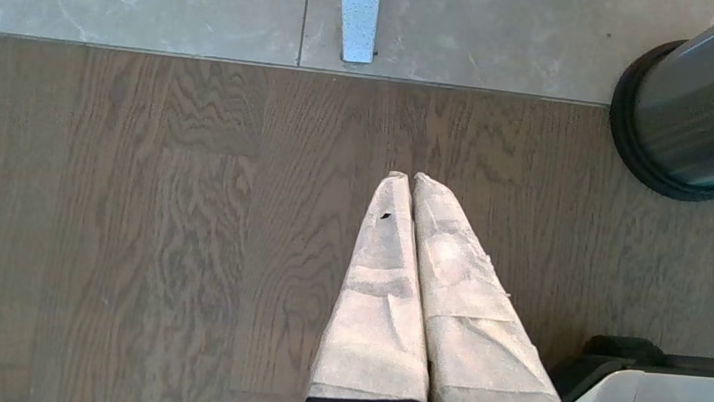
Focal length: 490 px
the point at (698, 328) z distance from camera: 26 in
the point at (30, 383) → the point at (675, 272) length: 35 in
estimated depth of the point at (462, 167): 27 in
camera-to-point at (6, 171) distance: 26 in
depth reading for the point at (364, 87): 28 in
